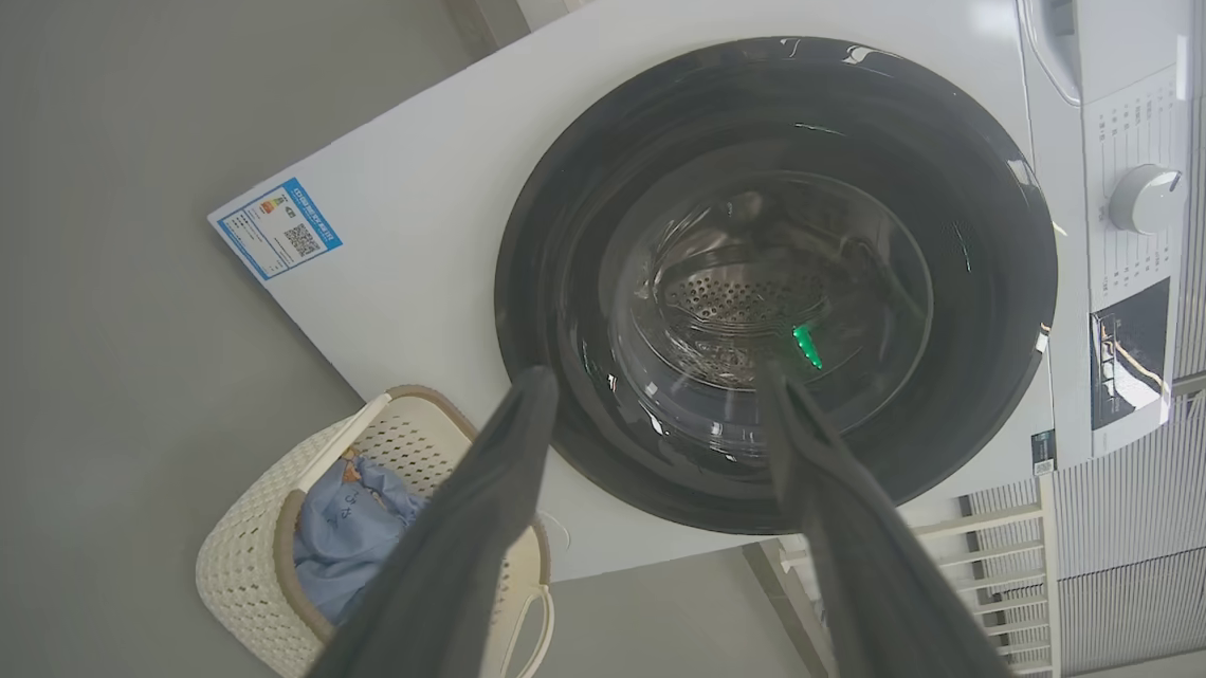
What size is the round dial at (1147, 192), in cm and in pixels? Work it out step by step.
Physical size ≈ 5.7 cm
Endpoints: (1137, 233), (1155, 164)
Size in pixels = sqrt((1155 - 1137)^2 + (233 - 164)^2) = 71 px
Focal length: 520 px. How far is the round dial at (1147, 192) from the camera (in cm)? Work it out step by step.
Depth = focal length * physical size / size in pixels = 520 * 5.7 / 71 = 41.7 cm
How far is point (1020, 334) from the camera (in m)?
0.44
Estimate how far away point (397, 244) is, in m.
0.47
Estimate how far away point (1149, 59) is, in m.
0.38
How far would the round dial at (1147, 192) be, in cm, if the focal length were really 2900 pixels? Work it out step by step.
Depth = focal length * physical size / size in pixels = 2900 * 5.7 / 71 = 232.8 cm
